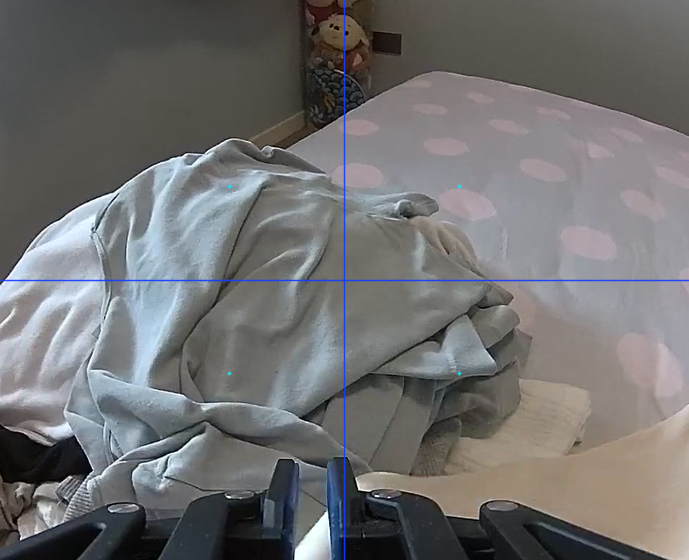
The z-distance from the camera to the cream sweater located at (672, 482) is 0.311 meters.
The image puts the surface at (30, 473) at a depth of 0.269 meters.
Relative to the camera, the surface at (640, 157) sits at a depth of 0.803 meters.
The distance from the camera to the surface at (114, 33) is 1.171 meters.
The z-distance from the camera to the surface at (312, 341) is 0.277 meters.
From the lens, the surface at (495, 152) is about 0.755 meters away.
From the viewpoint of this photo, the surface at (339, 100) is 1.994 meters away.
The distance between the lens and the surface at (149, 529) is 0.084 meters.
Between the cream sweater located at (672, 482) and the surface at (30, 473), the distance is 0.438 meters.
